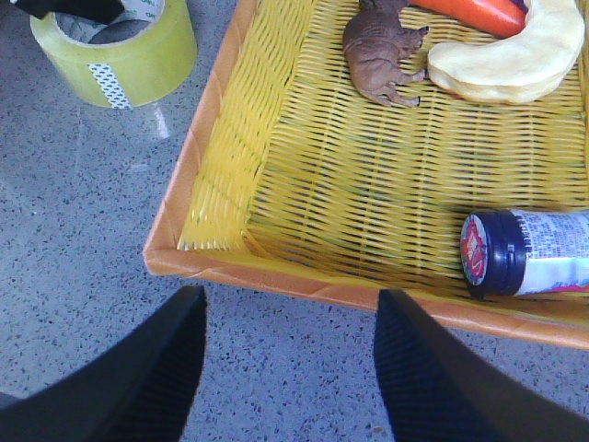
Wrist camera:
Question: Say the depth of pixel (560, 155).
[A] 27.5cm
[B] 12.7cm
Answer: A

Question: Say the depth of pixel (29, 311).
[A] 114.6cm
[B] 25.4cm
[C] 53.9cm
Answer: B

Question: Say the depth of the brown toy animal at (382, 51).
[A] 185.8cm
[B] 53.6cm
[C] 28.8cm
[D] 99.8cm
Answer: C

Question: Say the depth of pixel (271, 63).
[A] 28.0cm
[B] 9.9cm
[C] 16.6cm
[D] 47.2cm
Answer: A

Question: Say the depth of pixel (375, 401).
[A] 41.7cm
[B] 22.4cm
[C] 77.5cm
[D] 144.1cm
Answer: B

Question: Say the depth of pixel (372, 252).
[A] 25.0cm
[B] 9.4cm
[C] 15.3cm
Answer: A

